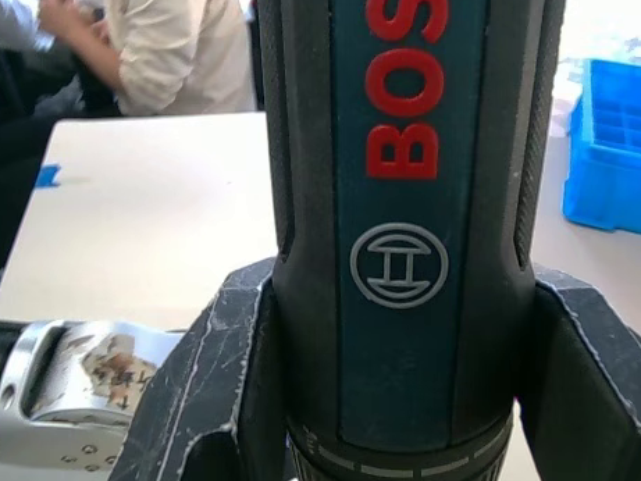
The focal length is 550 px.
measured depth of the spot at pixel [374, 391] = 75 mm
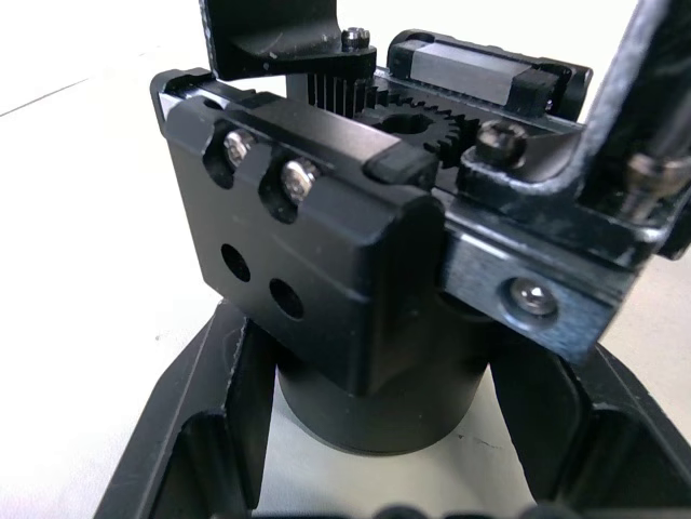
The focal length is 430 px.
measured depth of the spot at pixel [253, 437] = 67 mm
